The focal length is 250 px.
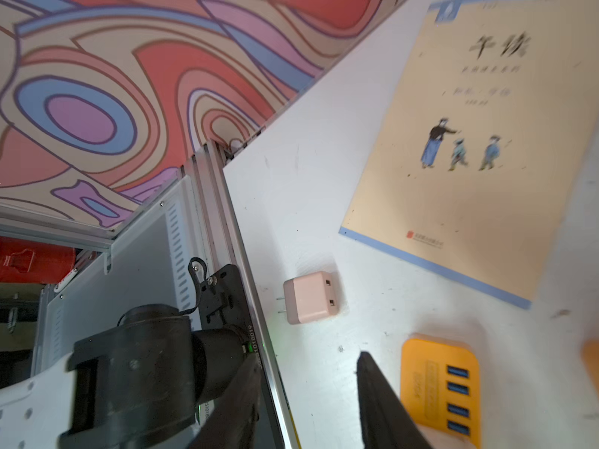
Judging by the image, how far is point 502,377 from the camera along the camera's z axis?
173 millimetres

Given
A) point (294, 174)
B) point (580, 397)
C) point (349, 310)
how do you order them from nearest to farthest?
point (580, 397)
point (349, 310)
point (294, 174)

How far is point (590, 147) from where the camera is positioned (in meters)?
0.178

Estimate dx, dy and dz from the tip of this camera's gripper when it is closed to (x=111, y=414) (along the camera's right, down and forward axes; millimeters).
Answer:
(-122, 61, 68)

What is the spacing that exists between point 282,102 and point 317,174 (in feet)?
0.605

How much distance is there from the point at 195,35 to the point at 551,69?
14.35 inches

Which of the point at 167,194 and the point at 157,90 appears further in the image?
the point at 167,194

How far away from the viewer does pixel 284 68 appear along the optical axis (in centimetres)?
37.5

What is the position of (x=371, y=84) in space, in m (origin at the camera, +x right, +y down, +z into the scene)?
(0.085, -0.152, 0.289)

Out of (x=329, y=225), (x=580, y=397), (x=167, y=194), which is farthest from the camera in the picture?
(x=167, y=194)

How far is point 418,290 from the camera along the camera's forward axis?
0.702 feet

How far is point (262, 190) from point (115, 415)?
9.55 inches

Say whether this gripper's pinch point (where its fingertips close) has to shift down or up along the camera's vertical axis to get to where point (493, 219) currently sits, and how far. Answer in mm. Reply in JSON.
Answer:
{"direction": "up", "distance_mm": 54}

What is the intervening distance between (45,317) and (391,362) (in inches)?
28.54

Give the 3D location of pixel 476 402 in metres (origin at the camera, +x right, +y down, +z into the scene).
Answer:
(0.114, 0.106, 0.156)

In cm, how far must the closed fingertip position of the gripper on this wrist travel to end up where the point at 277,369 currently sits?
19.6

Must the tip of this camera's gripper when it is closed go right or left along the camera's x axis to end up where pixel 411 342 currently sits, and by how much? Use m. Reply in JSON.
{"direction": "right", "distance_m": 0.079}

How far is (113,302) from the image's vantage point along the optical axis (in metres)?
0.443

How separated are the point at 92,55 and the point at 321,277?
1.125ft

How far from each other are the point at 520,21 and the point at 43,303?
920 millimetres

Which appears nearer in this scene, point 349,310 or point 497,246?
point 497,246

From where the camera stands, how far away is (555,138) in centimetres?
18.9

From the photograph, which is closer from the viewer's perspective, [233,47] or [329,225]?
[329,225]

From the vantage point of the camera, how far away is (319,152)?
305 mm

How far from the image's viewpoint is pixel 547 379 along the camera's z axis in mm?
161

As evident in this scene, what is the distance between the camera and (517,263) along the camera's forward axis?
18.3 centimetres

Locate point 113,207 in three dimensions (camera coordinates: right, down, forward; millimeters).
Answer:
(-333, -29, 466)
